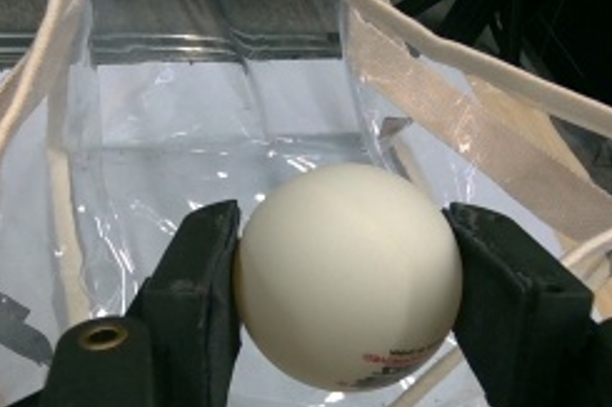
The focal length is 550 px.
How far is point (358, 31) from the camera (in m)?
0.265
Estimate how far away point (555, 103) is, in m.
0.190
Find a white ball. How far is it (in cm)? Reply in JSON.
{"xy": [348, 258], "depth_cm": 8.3}
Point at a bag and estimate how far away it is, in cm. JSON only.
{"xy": [173, 101], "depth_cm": 37.7}
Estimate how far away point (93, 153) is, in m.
0.340
